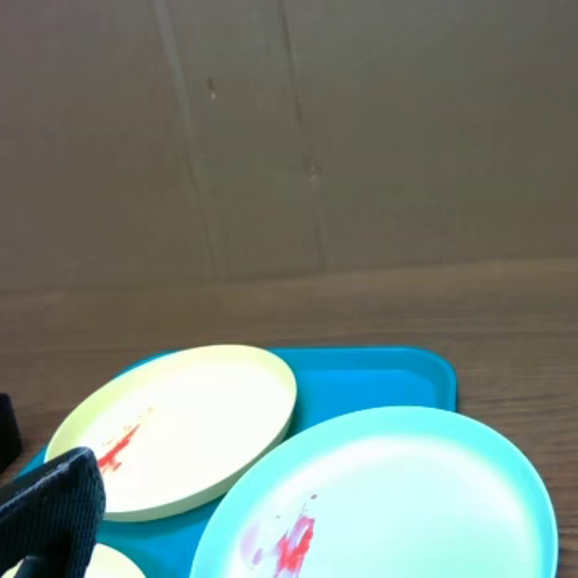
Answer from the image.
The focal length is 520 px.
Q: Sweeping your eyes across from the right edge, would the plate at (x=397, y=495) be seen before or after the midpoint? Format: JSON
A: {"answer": "before"}
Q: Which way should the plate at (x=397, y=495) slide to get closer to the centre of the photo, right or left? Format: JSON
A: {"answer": "left"}
